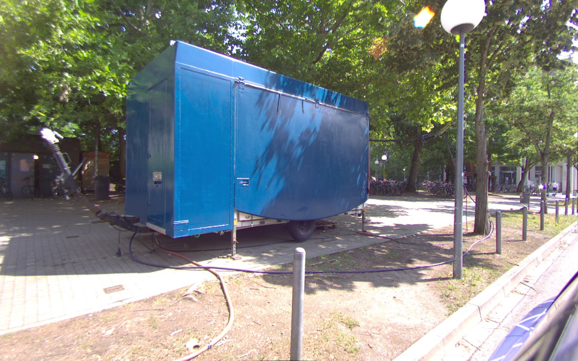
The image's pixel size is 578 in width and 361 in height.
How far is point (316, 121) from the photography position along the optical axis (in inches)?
228

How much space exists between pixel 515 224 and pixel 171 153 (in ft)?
33.6

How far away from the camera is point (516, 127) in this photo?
1583 cm

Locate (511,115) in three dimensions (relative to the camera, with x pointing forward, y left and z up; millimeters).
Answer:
(13418, -10173, 2669)

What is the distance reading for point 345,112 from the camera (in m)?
6.40

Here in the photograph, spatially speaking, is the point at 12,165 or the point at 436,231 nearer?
the point at 436,231

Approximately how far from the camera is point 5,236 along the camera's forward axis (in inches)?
225

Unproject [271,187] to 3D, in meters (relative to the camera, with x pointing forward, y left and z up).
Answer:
(5.03, 0.23, -0.18)

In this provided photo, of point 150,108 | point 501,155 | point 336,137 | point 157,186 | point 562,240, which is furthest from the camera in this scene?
point 501,155

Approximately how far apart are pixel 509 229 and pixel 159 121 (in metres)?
9.48

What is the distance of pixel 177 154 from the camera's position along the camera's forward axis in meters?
4.00

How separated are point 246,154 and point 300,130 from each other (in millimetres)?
1265

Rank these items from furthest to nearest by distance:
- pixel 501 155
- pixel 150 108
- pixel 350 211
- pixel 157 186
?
pixel 501 155, pixel 350 211, pixel 150 108, pixel 157 186

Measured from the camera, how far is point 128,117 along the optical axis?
18.9 ft

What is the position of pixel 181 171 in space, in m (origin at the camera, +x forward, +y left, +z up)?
(4.03, 1.40, 0.07)

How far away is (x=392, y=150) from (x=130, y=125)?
4645 centimetres

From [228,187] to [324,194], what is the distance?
2.21 m

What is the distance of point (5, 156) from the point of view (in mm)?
14859

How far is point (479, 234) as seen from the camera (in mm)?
7137

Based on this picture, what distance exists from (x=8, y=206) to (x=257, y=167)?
1250 cm

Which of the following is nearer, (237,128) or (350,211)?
(237,128)

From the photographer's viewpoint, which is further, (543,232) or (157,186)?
(543,232)

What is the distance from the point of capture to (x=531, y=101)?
11.9 meters
